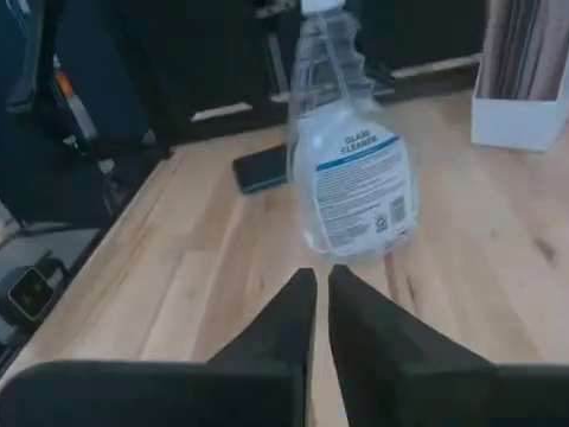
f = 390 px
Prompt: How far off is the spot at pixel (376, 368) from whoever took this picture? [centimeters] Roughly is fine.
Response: 7 centimeters

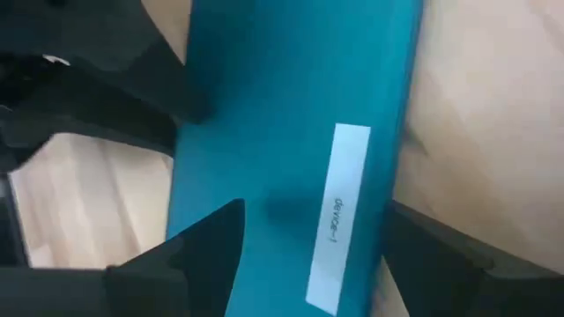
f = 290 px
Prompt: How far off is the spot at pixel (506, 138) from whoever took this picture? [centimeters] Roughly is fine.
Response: 8 centimeters

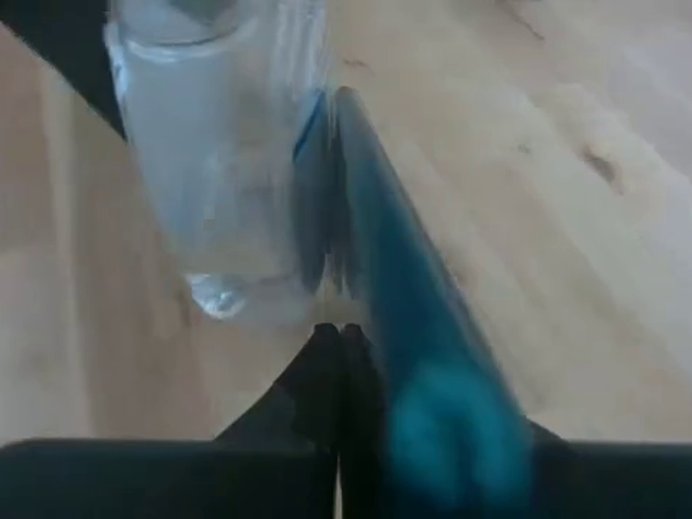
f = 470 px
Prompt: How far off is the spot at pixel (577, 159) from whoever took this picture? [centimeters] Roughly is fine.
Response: 29 centimeters

